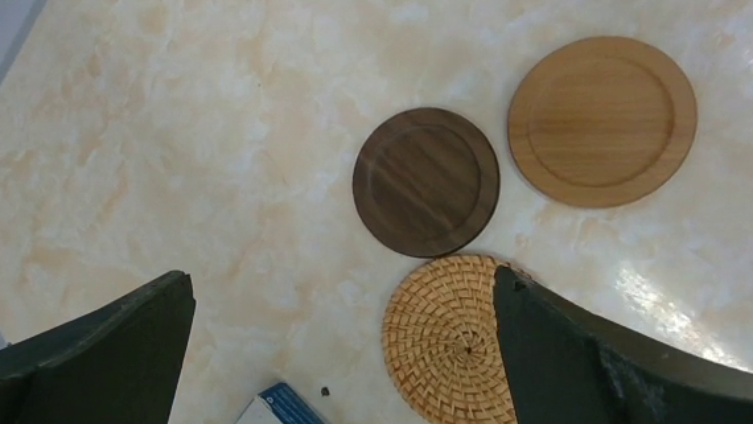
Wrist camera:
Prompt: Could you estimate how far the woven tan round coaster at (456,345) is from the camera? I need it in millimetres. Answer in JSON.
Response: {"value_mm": 302}

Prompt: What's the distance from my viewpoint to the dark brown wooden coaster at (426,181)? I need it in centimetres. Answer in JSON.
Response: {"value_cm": 31.1}

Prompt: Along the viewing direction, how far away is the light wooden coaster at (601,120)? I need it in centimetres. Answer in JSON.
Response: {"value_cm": 27.2}

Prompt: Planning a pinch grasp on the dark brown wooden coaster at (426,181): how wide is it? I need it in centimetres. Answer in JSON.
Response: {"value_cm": 9.0}

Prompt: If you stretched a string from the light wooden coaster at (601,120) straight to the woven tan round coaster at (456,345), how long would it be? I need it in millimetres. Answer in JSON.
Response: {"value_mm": 148}

